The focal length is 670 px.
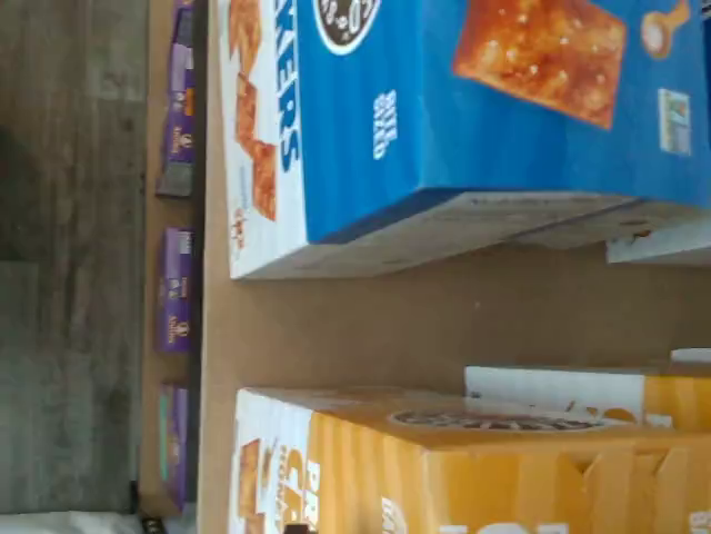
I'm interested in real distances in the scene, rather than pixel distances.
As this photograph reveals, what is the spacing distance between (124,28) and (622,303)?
2.996ft

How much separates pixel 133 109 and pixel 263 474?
0.91m

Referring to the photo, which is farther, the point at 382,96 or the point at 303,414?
the point at 303,414

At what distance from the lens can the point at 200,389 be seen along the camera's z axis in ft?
1.10

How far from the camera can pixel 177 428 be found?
76.2 centimetres

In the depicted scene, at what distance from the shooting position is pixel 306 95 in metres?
0.19

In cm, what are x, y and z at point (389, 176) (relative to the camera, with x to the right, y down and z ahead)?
(0.5, -2.1, 13.9)

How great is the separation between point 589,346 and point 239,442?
207 millimetres

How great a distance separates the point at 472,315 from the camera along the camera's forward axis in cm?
36.1

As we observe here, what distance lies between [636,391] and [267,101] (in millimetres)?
165

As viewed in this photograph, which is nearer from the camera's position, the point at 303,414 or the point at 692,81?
the point at 692,81

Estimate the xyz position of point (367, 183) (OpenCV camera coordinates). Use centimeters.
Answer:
(0.0, -2.2, 15.1)

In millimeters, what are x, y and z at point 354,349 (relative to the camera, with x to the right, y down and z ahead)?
(-5, 36, 337)

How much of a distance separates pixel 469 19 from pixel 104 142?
982 mm

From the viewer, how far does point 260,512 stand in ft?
0.80

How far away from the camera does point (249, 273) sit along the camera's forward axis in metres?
0.29

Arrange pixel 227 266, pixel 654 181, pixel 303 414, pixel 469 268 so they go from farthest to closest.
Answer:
pixel 469 268
pixel 227 266
pixel 303 414
pixel 654 181

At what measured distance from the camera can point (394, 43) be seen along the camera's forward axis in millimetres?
137

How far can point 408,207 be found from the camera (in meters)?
0.14

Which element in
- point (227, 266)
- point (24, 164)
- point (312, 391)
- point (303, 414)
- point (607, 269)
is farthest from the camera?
point (24, 164)

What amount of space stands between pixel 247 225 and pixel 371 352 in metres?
0.10

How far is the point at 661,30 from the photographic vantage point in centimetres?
14.0

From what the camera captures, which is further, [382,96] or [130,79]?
[130,79]
